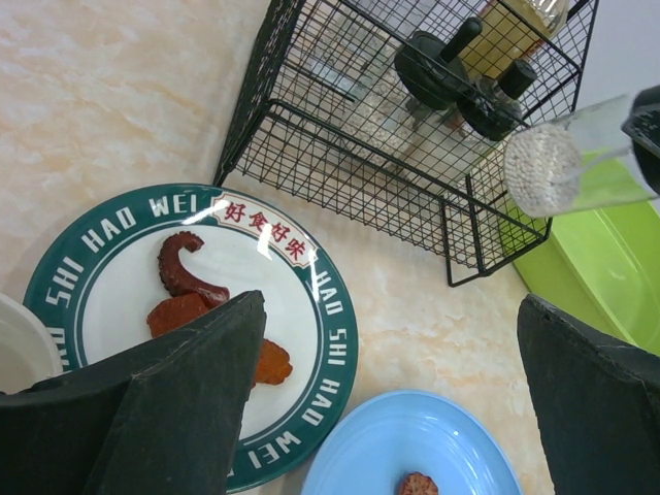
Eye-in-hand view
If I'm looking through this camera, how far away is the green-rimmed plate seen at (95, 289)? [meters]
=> About 0.257 m.
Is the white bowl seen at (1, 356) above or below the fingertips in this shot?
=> Below.
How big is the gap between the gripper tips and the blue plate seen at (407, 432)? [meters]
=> About 0.220 m.
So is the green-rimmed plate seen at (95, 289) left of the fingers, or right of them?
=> Left.
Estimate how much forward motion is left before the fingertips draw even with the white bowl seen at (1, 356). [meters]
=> About 0.006 m.
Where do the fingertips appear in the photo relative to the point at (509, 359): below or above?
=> Above.
